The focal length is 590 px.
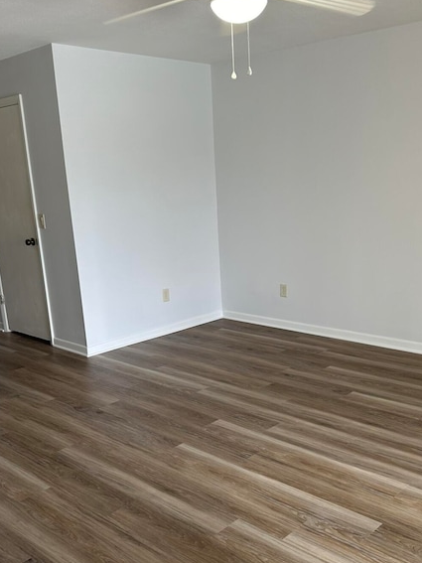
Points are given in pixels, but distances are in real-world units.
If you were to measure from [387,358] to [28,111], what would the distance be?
3.41 meters

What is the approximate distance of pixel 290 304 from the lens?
17.5ft

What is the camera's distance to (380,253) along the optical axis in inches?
182

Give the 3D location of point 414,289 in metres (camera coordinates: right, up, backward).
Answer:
(1.55, -0.06, -4.47)

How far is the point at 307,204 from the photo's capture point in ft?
16.5

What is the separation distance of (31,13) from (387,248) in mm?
2919

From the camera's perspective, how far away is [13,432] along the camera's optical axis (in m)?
3.43

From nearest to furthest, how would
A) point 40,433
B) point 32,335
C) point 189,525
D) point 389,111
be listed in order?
point 189,525, point 40,433, point 389,111, point 32,335

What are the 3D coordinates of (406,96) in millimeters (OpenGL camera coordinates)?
(1407, 1320, -4335)

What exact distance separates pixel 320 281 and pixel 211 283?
122 centimetres

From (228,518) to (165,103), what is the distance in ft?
12.6

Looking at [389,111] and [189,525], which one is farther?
[389,111]

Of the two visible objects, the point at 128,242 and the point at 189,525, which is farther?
the point at 128,242

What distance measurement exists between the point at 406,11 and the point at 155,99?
7.11 ft

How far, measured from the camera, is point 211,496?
102 inches

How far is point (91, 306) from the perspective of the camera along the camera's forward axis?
483 centimetres

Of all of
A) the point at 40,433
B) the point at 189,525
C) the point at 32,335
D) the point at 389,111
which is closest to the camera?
the point at 189,525

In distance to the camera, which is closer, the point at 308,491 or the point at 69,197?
the point at 308,491

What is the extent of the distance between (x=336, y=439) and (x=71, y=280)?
8.63 ft

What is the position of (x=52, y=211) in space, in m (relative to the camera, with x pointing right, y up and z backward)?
(-1.29, 0.56, -4.85)

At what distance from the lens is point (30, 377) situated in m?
4.40

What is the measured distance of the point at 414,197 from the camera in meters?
4.39

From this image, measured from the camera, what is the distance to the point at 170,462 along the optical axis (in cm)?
295
